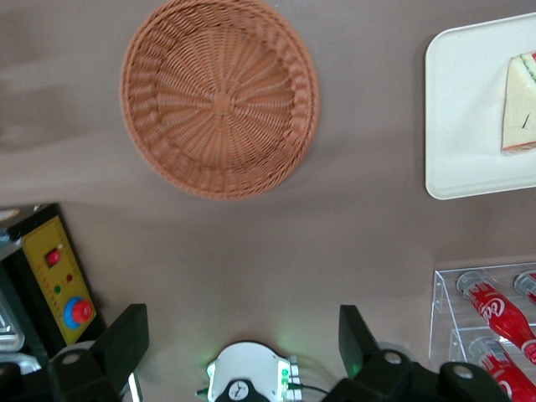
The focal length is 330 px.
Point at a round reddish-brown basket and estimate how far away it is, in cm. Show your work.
Pixel: (220, 100)
Endpoints: (121, 99), (318, 99)
Apparent span = 318 - 121 = 197 px
True span: about 28.7 cm
Depth = focal length * true span / apparent span = 330 * 28.7 / 197 = 48.1 cm
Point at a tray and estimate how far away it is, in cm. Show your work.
Pixel: (467, 58)
Endpoints: (480, 23), (480, 193)
Apparent span = 193 - 23 = 170 px
True span: about 26.5 cm
Depth = focal length * true span / apparent span = 330 * 26.5 / 170 = 51.4 cm
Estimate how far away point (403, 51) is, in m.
0.48
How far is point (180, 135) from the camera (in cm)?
53.4
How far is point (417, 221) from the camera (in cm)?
58.8
